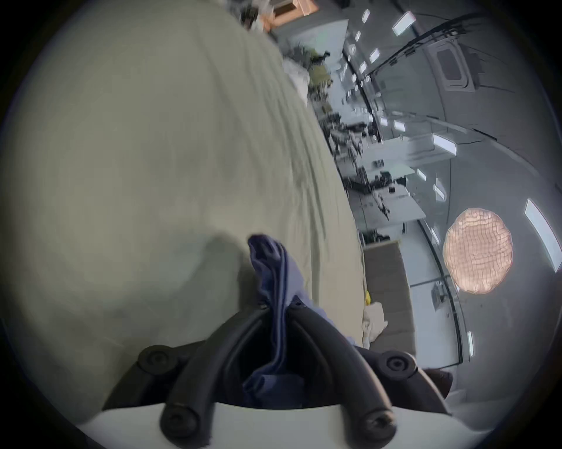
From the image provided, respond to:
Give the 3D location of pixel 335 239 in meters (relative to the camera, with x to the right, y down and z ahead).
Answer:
(0.165, 0.045, 0.487)

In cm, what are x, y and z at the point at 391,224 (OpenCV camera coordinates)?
(205.1, -1.1, 264.8)

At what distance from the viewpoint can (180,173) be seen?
10.9 centimetres

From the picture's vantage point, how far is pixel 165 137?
98mm

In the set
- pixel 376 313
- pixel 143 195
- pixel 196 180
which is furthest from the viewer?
pixel 376 313

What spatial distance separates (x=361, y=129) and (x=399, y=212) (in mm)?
2164

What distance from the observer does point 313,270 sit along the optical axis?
29.1 cm

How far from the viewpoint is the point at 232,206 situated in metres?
0.157

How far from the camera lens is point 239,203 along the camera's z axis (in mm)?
166

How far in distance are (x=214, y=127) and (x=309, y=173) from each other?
29.3 cm

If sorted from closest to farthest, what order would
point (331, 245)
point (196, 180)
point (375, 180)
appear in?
point (196, 180), point (331, 245), point (375, 180)

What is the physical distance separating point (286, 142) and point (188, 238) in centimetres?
28.8

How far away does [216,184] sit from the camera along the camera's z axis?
5.60 inches

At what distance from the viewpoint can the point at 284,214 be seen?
0.243 meters

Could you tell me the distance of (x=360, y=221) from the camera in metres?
3.203

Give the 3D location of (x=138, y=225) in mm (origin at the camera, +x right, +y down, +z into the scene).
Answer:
(-87, 0, 77)

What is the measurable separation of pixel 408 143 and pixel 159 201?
697.3 centimetres

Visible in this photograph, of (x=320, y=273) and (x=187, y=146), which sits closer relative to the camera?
(x=187, y=146)

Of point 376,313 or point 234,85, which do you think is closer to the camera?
point 234,85

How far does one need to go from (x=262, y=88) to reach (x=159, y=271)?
0.393 m

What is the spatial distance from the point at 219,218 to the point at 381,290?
49.94 inches

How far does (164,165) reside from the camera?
98mm

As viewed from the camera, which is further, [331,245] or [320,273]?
[331,245]
